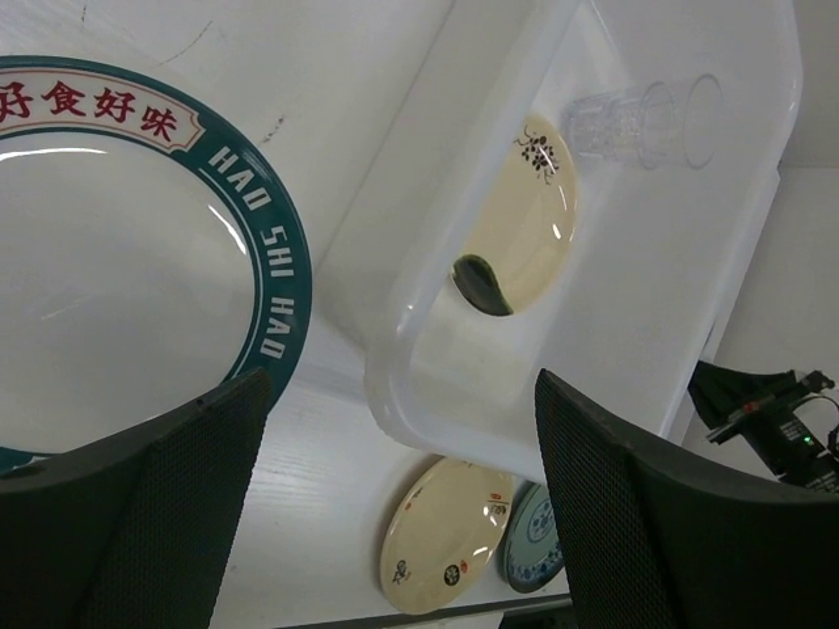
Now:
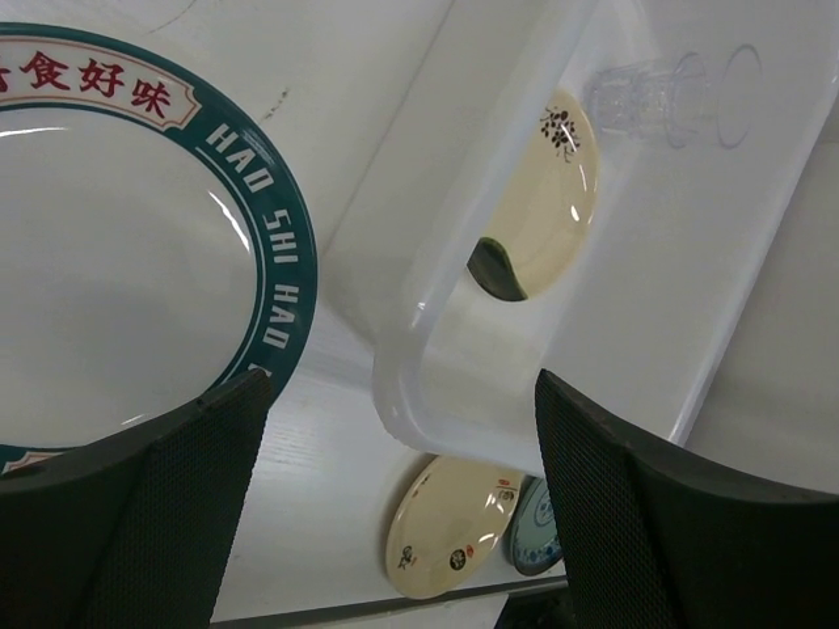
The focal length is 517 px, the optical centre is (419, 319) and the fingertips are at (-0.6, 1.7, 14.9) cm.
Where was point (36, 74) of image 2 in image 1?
[55, 101]
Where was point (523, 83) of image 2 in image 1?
[500, 106]
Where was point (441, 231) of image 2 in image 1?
[427, 239]
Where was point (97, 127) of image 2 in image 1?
[109, 149]
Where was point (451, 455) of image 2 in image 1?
[445, 455]
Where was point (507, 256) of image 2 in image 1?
[493, 273]
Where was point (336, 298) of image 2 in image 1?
[330, 309]
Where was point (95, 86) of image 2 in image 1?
[108, 112]
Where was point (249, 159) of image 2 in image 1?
[248, 179]
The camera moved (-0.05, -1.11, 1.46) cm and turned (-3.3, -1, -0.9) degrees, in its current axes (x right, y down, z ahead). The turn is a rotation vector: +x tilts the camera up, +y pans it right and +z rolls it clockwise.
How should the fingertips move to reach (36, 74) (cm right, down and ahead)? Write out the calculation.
In image 1: (55, 101)
Lens distortion: small
Without the rotation = (55, 101) rotated by (3.3, 1, 0.9) degrees = (63, 62)
Parallax in x = 63 - 36 = 27 px
Pixels from centre = 63 - 419 = -356 px
Depth = (focal length × move right - pixels from centre × move ahead) / parallax = (517 × (-0.05) - (-356) × 1.46) / 27 = (-25.85 - (-519.76)) / 27 = 493.91 / 27 = 18.3 cm
Right of the camera ≈ -13.8 cm
Down from the camera ≈ -8.8 cm
Offset = (right, down, depth) - fingertips = (-13.8, -8.8, 18.3) - (-0.6, 1.7, 14.9) = (-13.2, -10.5, 3.4) cm
Would the fingertips close on that exact spot? no
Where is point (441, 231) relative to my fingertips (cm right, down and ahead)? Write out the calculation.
In image 1: (427, 239)
Lens distortion: small
Without the rotation = (427, 239) rotated by (3.3, 1, 0.9) degrees = (438, 208)
Parallax in y = 208 - 231 = -23 px
Pixels from centre = 208 - 319 = -111 px
Depth = (focal length × move down - pixels from centre × move ahead) / parallax = (517 × (-1.11) - (-111) × 1.46) / (-23) = (-573.87 - (-162.06)) / (-23) = -411.81 / (-23) = 17.9 cm
Right of the camera = (x - centre x) × depth / focal length = (441 - 419) × 17.9 / 517 = 0.8 cm
Down from the camera = (y - centre y) × depth / focal length = (231 - 319) × 17.9 / 517 = -3.0 cm
Offset = (right, down, depth) - fingertips = (0.8, -3.0, 17.9) - (-0.6, 1.7, 14.9) = (1.4, -4.7, 3.0) cm
Would the fingertips close on that exact spot? no
